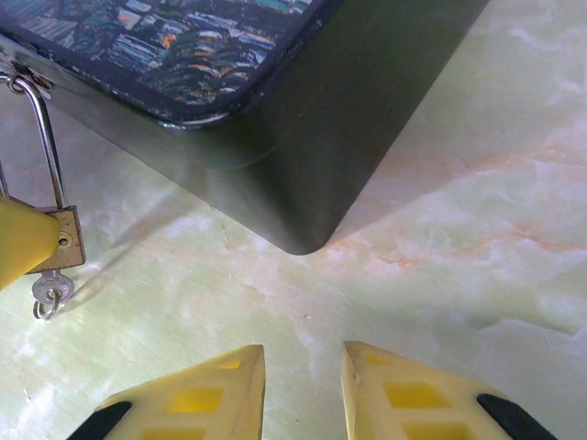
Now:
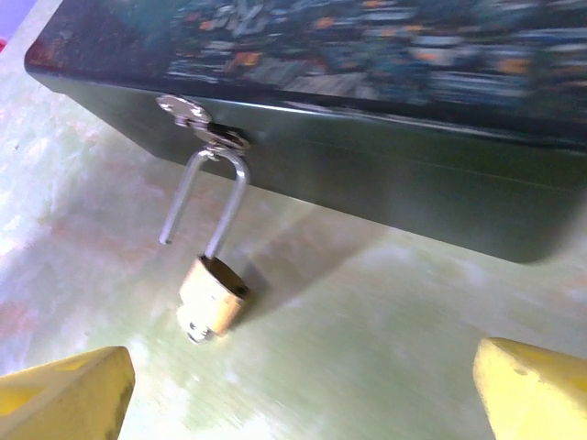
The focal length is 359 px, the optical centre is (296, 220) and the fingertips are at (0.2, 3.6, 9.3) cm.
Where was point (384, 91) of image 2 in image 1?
[77, 41]
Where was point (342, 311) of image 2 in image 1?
[142, 277]
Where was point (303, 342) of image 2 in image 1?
[104, 310]
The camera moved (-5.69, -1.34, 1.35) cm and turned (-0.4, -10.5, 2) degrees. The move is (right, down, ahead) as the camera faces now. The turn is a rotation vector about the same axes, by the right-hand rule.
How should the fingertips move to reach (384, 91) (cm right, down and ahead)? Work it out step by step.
Match in image 1: (77, 41)
Lens distortion: small
Corrected for the turn = (77, 41) rotated by (0.4, 10.5, -2) degrees = (153, 60)
Disparity in x = 153 - 384 = -231 px
Pixels from centre = 153 - 296 = -143 px
Depth = (focal length · move right - pixels from centre · move ahead) / disparity = (359 · (-5.69) - (-143) · 1.35) / (-231) = (-2042.71 - (-193.05)) / (-231) = -1849.66 / (-231) = 8.0 cm
Right of the camera = (x - centre x) · depth / focal length = (384 - 296) · 8.0 / 359 = 2.0 cm
Down from the camera = (y - centre y) · depth / focal length = (91 - 220) · 8.0 / 359 = -2.9 cm
Offset = (right, down, depth) - fingertips = (2.0, -2.9, 8.0) - (0.2, 3.6, 9.3) = (1.8, -6.5, -1.3) cm
Between the fingers? no
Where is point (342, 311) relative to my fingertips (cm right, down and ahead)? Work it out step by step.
Match in image 1: (142, 277)
Lens distortion: small
Corrected for the turn = (142, 277) rotated by (0.4, 10.5, -2) degrees = (217, 275)
Disparity in x = 217 - 342 = -125 px
Pixels from centre = 217 - 296 = -79 px
Depth = (focal length · move right - pixels from centre · move ahead) / disparity = (359 · (-5.69) - (-79) · 1.35) / (-125) = (-2042.71 - (-106.65)) / (-125) = -1936.06 / (-125) = 15.5 cm
Right of the camera = (x - centre x) · depth / focal length = (342 - 296) · 15.5 / 359 = 2.0 cm
Down from the camera = (y - centre y) · depth / focal length = (311 - 220) · 15.5 / 359 = 3.9 cm
Offset = (right, down, depth) - fingertips = (2.0, 3.9, 15.5) - (0.2, 3.6, 9.3) = (1.8, 0.3, 6.2) cm
Between the fingers? no
